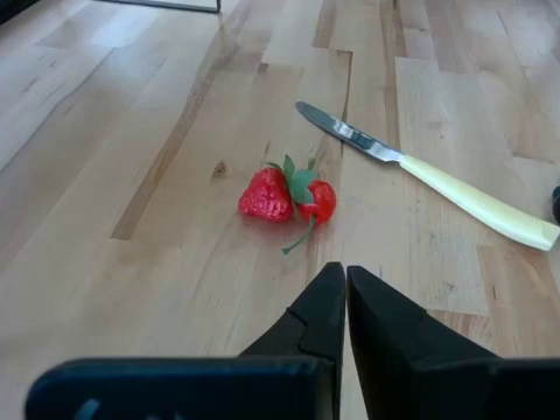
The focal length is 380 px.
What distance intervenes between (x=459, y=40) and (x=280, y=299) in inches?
14.73

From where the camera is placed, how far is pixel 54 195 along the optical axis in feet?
0.824

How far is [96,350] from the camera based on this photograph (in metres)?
0.184

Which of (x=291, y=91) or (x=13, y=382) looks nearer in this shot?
(x=13, y=382)

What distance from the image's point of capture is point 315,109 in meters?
0.313

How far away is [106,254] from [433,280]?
0.608ft

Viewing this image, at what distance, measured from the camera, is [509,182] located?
0.260 m

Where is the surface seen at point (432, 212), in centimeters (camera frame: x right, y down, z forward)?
(10.0, 0.2, 24.1)

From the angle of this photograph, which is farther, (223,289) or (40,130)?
(40,130)

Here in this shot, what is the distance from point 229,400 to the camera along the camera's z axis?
36mm

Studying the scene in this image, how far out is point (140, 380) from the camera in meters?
0.036

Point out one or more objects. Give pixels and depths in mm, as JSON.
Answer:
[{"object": "small red fruit", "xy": [286, 197], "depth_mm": 223}]

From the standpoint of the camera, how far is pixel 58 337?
189mm

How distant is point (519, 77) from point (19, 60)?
0.476 m

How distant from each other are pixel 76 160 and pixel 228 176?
4.20 inches

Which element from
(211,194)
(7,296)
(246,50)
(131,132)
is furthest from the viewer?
(246,50)

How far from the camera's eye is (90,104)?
318mm

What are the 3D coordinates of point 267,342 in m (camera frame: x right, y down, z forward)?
(-0.002, 0.022, 0.063)
